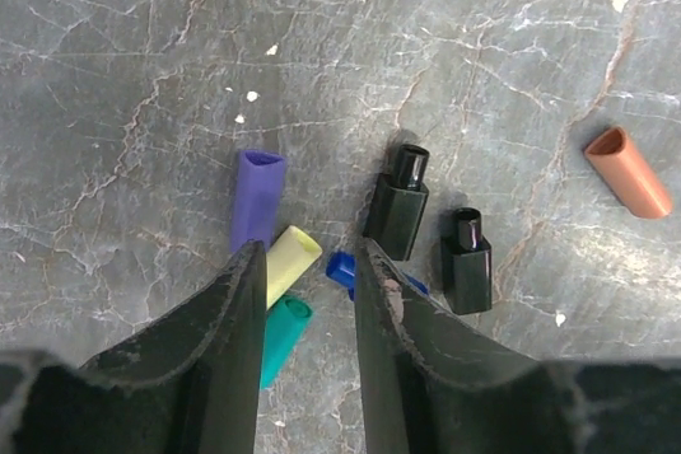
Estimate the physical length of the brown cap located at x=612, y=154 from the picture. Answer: 31 mm
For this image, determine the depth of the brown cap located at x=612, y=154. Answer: 158 mm
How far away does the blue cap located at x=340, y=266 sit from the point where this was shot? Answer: 165 mm
